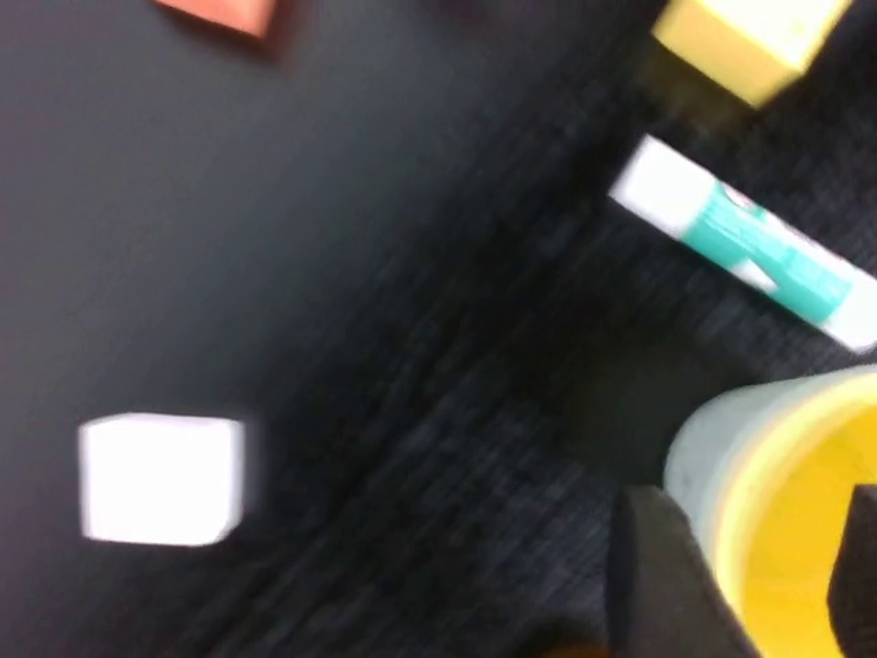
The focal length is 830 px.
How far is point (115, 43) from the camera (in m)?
0.273
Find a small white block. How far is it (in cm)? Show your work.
Position in the image: (159, 476)
Edges: (159, 543), (162, 415)
Size in pixels = √((162 − 159)² + (543 − 415)²) = 128 px
Physical size ≈ 3.7 cm
Distance = focal length × physical size ÷ size in pixels = 830 × 3.7 ÷ 128 = 24.0 cm
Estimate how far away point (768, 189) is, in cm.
26.6
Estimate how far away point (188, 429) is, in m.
0.246
